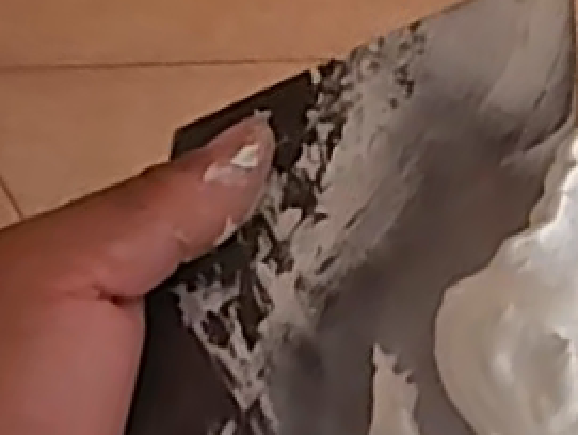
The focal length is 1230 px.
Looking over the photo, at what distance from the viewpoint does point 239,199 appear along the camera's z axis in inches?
10.11

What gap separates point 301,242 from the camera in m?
0.256

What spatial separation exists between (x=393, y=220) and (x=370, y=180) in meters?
0.013

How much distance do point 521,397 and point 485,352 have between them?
1.0cm

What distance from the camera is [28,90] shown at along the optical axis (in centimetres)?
55.0

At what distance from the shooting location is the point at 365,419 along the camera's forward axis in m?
0.224

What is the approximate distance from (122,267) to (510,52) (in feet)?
0.303

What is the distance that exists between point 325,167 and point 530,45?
1.96 inches

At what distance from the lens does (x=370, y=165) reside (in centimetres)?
26.0

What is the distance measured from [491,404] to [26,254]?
96mm

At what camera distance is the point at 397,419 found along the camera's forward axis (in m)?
0.219

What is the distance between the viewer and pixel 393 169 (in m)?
0.257

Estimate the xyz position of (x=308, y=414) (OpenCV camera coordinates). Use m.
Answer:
(0.004, 0.037, 0.231)

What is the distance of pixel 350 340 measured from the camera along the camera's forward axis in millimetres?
236

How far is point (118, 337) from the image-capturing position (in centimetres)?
24.4

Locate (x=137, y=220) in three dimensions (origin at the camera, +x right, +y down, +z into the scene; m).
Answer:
(-0.031, 0.001, 0.250)

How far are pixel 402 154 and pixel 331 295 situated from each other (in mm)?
35

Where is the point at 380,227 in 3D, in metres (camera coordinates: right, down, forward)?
(0.019, 0.002, 0.250)
